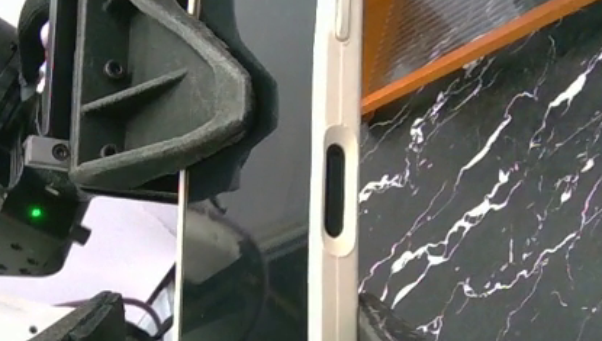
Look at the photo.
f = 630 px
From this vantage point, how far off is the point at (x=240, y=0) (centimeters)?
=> Roughly 17.2 centimeters from the viewpoint.
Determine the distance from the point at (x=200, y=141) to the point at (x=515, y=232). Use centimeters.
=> Close to 28.5 centimeters.
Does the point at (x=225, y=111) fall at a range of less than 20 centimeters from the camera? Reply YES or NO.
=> YES
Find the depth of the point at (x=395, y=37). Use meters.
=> Its depth is about 0.640 meters.
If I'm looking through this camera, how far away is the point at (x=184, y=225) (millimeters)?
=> Looks like 184 millimeters.
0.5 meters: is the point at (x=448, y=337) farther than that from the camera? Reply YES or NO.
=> NO
